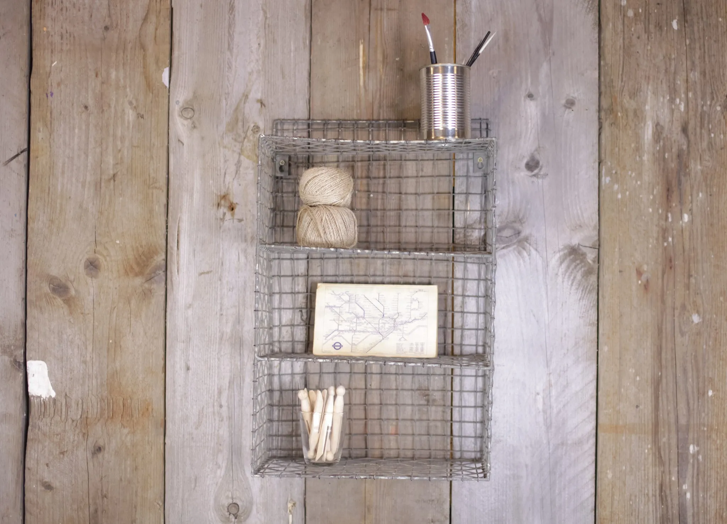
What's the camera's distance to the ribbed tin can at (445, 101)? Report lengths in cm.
117.7
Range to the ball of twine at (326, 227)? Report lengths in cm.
117.2
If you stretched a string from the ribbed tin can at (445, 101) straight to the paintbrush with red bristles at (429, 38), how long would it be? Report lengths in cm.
9.4
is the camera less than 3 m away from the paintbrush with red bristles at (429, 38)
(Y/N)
Y
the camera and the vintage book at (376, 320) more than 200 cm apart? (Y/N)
N
